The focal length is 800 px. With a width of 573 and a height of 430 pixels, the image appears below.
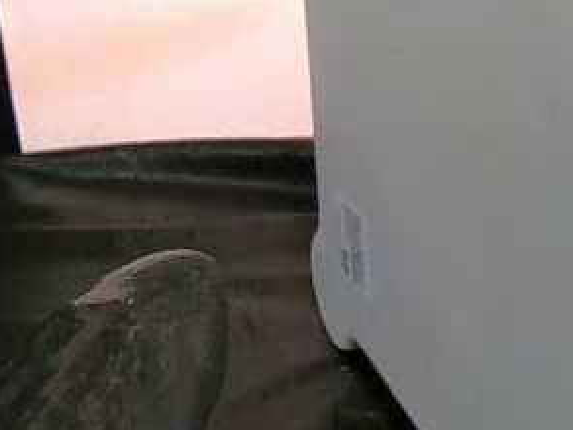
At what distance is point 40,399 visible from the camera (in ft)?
0.23

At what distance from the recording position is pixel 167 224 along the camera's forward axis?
1.768ft

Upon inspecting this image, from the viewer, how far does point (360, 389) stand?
1.096 ft

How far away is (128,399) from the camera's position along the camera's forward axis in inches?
2.93

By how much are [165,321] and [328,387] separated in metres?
0.26

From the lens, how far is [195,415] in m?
0.09

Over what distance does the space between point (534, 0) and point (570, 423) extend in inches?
3.81

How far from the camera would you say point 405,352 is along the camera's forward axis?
276 millimetres

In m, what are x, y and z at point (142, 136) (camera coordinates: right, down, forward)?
(-0.117, -0.066, 0.687)

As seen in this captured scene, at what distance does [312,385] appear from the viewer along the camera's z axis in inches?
13.46

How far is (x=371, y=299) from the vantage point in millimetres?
296

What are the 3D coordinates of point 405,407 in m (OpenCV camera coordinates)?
(0.043, 0.069, 0.288)

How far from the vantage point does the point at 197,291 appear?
0.311 ft

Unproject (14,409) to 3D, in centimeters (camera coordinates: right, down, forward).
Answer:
(-2.2, 1.6, 6.9)
